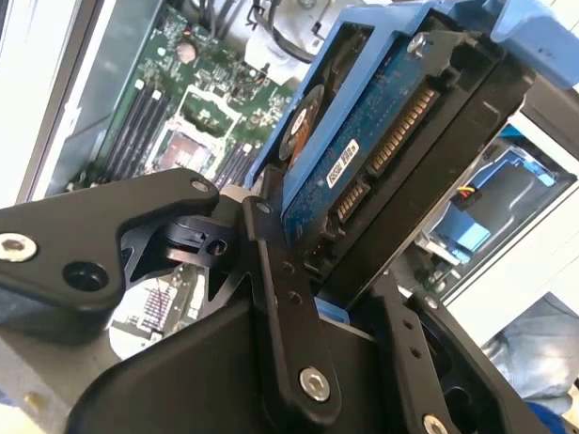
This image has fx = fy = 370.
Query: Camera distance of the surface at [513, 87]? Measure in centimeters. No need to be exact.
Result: 8 centimeters
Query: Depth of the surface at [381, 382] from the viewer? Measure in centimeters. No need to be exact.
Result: 8 centimeters
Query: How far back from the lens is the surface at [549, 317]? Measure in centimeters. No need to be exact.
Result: 99 centimeters
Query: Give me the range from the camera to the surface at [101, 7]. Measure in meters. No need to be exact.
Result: 0.26 meters
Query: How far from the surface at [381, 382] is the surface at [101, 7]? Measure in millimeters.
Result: 303 millimeters
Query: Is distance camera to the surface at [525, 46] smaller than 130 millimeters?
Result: yes
